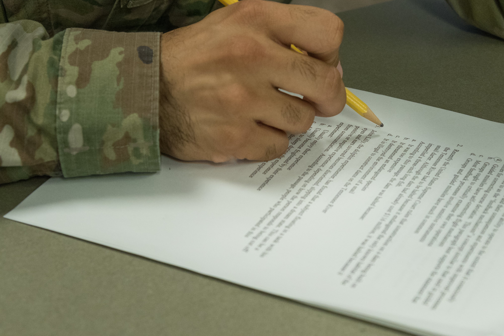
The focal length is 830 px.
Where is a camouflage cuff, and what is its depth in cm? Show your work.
Location: (108, 103)
Edge pixels: (105, 173), (111, 32)
Span in pixels = sqrt((111 - 105)^2 + (173 - 32)^2) = 141 px
Physical span ≈ 8.2 cm
Distance from the camera = focal length * physical span / span in pixels = 830 * 8.2 / 141 = 48.3 cm
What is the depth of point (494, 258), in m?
0.43
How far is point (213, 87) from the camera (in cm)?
49.3
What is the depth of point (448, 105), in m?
0.57
